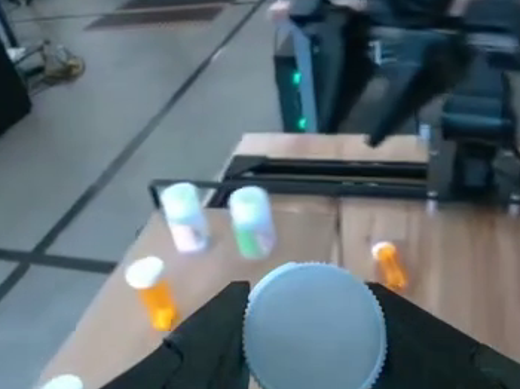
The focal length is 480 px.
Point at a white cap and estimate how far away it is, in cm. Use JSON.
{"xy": [314, 324], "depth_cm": 8.4}
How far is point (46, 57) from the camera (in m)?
4.002
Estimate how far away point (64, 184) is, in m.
2.512
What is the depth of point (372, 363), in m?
0.083
